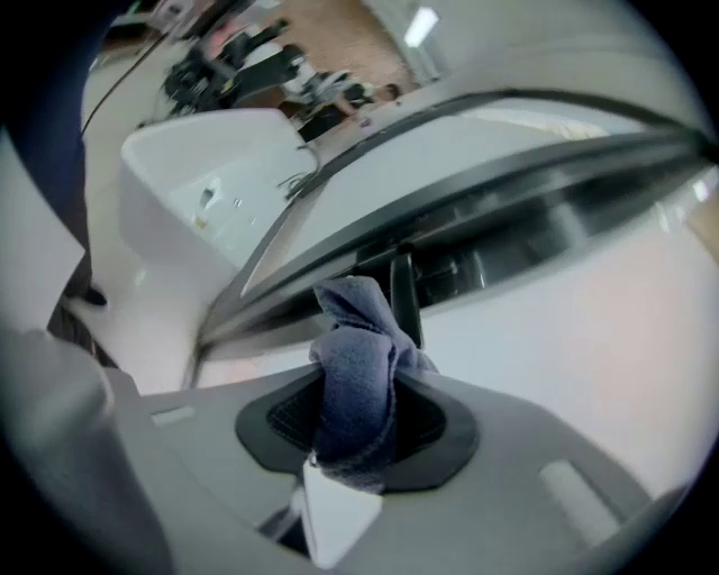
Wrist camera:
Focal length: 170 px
point (x=382, y=426) distance to camera: 79 millimetres
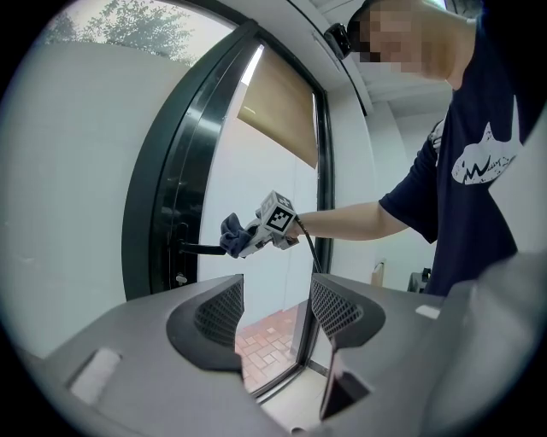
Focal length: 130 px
point (x=219, y=191) distance to camera: 393 millimetres
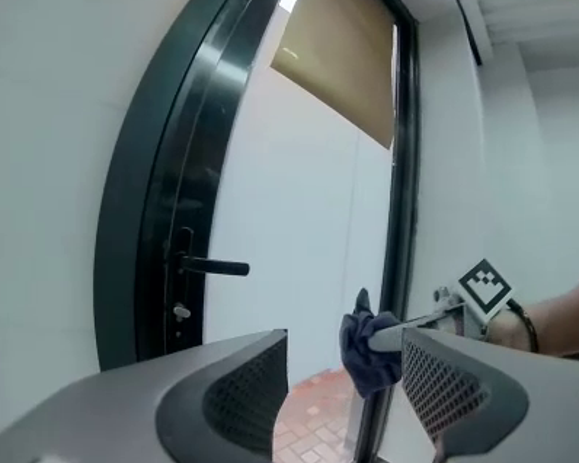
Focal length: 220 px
point (x=284, y=258) distance to camera: 553 millimetres
